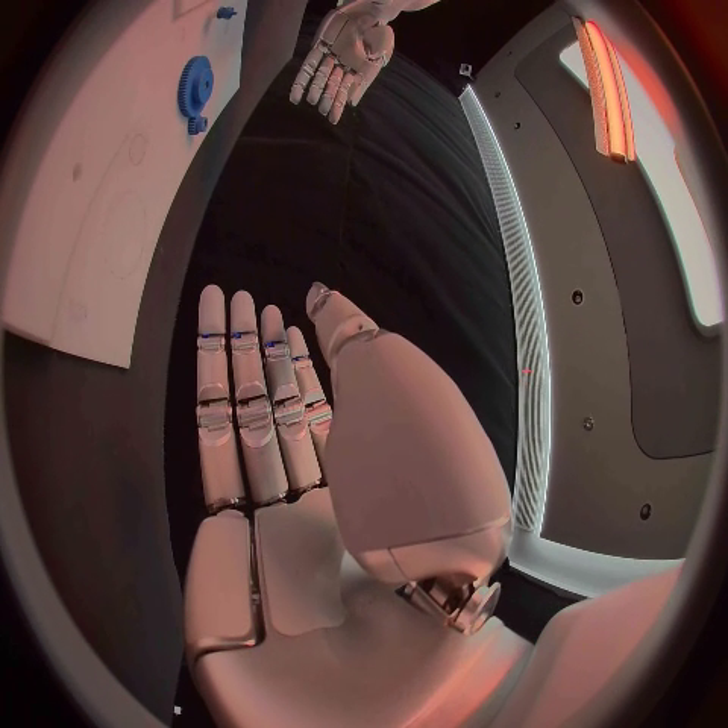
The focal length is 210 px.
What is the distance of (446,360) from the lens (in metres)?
0.846

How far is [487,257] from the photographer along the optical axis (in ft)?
3.719

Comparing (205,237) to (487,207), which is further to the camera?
(487,207)

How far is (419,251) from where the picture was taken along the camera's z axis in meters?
0.851

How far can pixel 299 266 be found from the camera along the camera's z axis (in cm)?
61.4

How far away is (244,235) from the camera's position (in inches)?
21.43

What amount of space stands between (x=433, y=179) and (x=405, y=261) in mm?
632

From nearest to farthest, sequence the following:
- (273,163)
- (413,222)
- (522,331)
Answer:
1. (273,163)
2. (413,222)
3. (522,331)

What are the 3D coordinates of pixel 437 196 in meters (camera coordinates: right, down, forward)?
(0.460, -0.776, 0.988)

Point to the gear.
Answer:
(196, 84)

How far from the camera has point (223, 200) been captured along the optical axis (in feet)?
1.697

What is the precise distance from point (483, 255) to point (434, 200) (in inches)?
17.29

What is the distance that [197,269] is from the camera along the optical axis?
47.4cm

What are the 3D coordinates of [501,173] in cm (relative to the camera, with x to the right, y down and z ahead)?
(134.7, -143.4, 132.8)

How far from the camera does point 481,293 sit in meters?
1.033

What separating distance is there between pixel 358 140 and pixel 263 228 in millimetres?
663

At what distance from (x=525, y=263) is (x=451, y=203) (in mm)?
684
